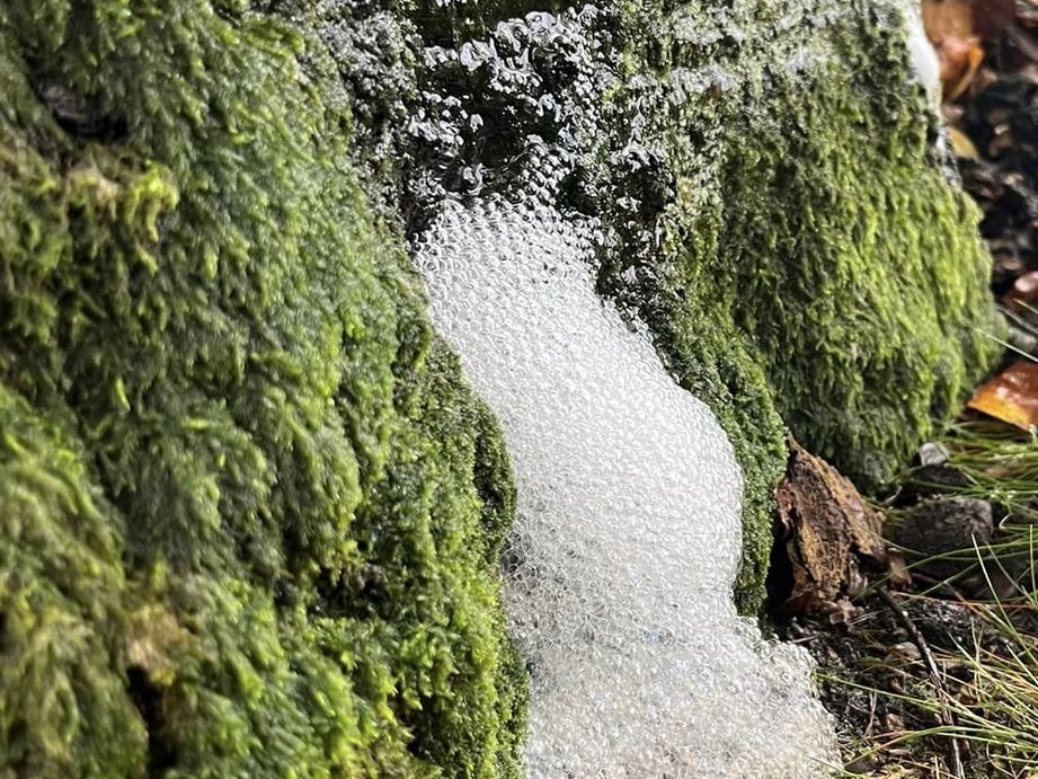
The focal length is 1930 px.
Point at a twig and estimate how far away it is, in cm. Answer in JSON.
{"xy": [939, 699], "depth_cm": 52.4}
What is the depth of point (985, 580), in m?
0.559
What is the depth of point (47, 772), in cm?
36.2
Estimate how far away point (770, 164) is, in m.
0.553
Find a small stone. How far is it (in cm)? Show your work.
Pixel: (941, 534)
Edges: (890, 541), (993, 525)
Span in the image = sqrt((993 - 890)^2 + (541 - 525)^2) = 104 px
Actual span ≈ 3.0 cm
Depth = focal length * actual span / span in the image = 1930 * 3.0 / 104 = 55.7 cm
